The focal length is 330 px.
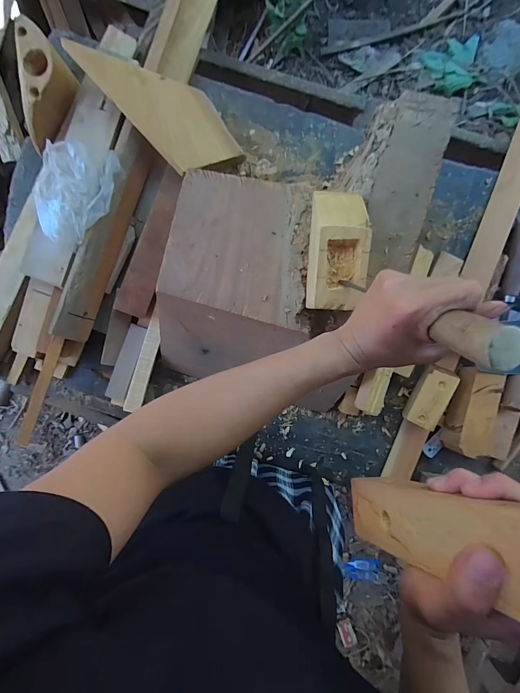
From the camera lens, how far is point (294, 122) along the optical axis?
1.883 feet

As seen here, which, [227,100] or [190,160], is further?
[227,100]

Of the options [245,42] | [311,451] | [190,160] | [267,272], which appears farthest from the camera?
[245,42]

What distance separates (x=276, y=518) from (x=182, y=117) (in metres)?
0.566

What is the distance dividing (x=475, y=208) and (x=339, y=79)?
838 mm

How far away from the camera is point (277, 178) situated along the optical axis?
583 mm

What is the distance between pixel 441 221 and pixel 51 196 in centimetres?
63.7

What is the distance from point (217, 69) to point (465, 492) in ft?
2.444

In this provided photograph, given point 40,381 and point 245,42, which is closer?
point 40,381

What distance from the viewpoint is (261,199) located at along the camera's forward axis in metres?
0.434

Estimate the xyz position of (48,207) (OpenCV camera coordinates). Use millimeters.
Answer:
(-308, -202, 481)

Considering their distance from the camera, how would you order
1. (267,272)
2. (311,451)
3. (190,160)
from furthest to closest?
1. (311,451)
2. (190,160)
3. (267,272)

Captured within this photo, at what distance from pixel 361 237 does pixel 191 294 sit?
230 mm

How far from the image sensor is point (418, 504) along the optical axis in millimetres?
232

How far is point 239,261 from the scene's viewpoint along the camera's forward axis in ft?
1.461

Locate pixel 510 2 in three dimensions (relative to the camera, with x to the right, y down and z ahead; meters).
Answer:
(0.804, -1.103, 1.059)

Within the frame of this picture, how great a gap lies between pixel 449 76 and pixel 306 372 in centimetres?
131.2

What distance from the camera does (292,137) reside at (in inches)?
22.72

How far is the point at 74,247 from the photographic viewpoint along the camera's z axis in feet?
1.678

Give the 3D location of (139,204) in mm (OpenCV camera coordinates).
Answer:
(-203, -241, 559)

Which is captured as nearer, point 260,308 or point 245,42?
point 260,308

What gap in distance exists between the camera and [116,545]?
214 millimetres

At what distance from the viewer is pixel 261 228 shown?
0.439m
